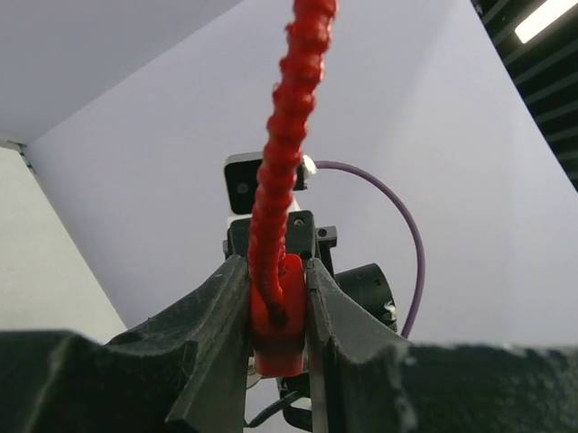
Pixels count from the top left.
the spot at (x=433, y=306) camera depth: 81.7 centimeters
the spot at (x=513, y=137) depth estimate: 82.1 centimeters
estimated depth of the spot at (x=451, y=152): 81.9 centimeters
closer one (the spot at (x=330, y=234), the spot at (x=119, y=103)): the spot at (x=330, y=234)
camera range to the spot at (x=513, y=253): 82.0 centimeters
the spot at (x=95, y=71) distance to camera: 73.1 centimeters
